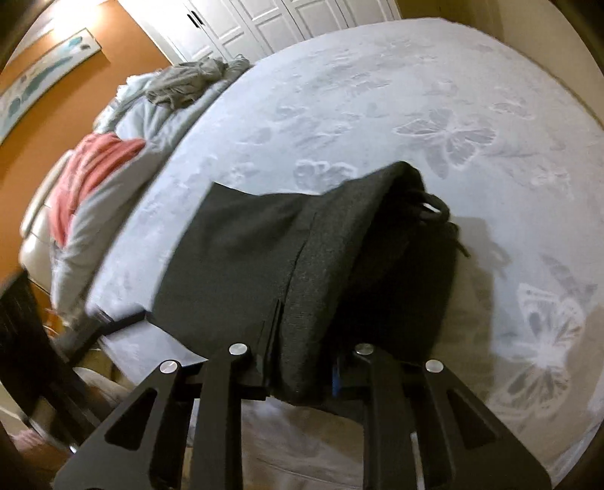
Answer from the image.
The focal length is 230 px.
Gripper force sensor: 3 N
How far is the spot at (122, 249) away from the bed near (378, 94), in millimeters? Roughly is fine. Tell me briefly. Answer: I get 715 mm.
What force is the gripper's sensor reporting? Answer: 3 N
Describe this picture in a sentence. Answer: A black gripper holds a dark grey piece of fabric over a pale bed covering with a butterfly pattern, with more cloth piled in the background.
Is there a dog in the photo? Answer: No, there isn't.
Is the bed near (378, 94) less than 100 mm out from the lens? Return a boolean. Answer: false
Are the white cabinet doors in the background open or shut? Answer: The white cabinet doors are shut.
Depth estimate for the spot at (238, 187), please. (Unit: millimeters) Roughly is fine. Tell me briefly. Answer: Around 357 mm.
